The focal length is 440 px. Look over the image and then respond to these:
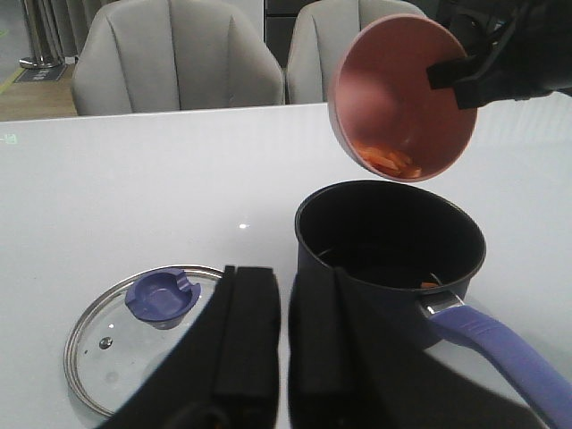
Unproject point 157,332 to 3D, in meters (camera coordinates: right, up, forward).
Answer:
(-0.120, -0.128, 0.409)

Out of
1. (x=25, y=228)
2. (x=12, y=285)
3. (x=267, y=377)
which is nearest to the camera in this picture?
(x=267, y=377)

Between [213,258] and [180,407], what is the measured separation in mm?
440

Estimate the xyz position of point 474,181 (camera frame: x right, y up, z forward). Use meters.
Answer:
(0.283, 0.019, 0.666)

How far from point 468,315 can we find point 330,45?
3.254ft

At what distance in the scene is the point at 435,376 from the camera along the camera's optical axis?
6.9 centimetres

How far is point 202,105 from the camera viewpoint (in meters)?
1.153

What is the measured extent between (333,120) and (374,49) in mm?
77

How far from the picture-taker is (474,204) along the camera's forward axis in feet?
2.005

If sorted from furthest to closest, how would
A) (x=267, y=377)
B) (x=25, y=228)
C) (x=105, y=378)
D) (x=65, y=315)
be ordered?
1. (x=25, y=228)
2. (x=65, y=315)
3. (x=105, y=378)
4. (x=267, y=377)

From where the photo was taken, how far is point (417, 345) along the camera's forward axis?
14.69 inches

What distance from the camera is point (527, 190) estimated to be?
646mm

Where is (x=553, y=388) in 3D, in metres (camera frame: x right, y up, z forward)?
(0.159, -0.116, 0.263)

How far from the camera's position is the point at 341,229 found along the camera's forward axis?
1.631ft

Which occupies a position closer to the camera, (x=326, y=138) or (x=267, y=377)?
(x=267, y=377)

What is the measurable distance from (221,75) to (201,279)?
2.517 ft

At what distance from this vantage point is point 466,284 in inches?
14.22

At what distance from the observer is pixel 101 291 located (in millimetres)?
452

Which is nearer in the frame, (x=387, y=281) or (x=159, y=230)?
(x=387, y=281)

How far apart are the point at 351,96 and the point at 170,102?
2.765 feet

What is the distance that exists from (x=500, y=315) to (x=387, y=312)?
156mm

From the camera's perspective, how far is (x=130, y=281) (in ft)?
1.497

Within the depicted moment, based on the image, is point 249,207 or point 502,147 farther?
point 502,147
